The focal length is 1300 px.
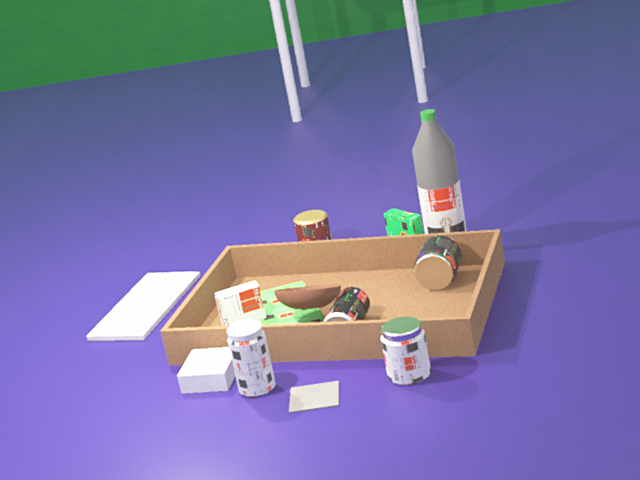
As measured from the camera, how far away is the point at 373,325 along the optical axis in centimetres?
236.6

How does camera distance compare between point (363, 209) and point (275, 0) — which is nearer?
point (363, 209)

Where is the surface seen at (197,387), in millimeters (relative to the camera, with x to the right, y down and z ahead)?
(-224, 270, 2389)

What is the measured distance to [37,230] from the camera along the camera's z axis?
3.394 meters

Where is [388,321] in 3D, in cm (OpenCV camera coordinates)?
(12.1, 14.3, 229.6)

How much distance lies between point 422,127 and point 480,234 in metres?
0.252

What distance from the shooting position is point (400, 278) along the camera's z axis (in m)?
2.700

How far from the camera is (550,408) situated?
6.972ft

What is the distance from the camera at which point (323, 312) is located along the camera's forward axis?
2.613 meters

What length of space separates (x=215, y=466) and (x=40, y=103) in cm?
280.3

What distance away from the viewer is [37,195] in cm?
367.3

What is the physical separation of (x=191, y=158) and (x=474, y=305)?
1568mm

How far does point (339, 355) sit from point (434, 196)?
1.565ft

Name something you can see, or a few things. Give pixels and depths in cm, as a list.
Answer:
- bowl (307, 297): 247.0 cm
- jar (250, 358): 230.3 cm

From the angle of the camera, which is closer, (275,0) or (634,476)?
(634,476)

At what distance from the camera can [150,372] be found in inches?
98.67

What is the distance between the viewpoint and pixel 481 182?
3.146 m

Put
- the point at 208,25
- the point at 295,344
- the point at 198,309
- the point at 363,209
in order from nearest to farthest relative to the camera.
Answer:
1. the point at 295,344
2. the point at 198,309
3. the point at 363,209
4. the point at 208,25
